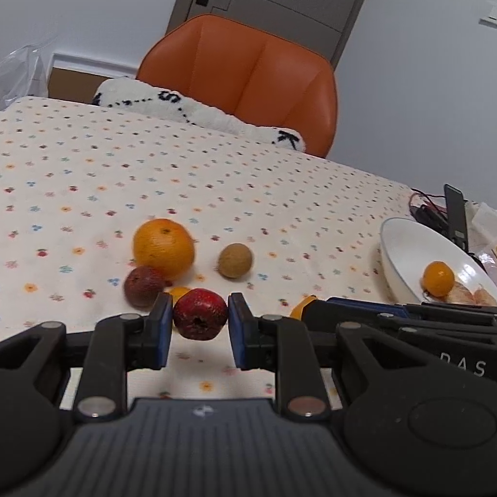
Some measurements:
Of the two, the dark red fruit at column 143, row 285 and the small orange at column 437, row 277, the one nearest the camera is the dark red fruit.
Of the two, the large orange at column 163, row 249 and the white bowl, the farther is the white bowl.
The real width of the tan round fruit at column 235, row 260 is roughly 1.0 inches.
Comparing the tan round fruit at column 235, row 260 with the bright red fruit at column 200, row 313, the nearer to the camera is the bright red fruit.
